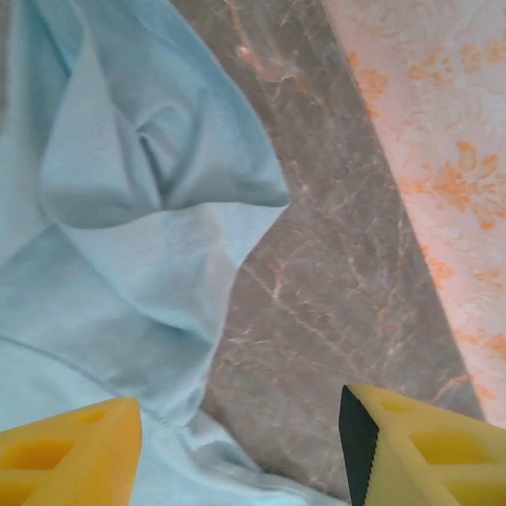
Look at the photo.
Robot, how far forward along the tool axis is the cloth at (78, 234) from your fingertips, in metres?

0.070

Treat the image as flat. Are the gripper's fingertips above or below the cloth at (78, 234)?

Below.

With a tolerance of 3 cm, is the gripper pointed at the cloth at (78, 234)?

Nope.

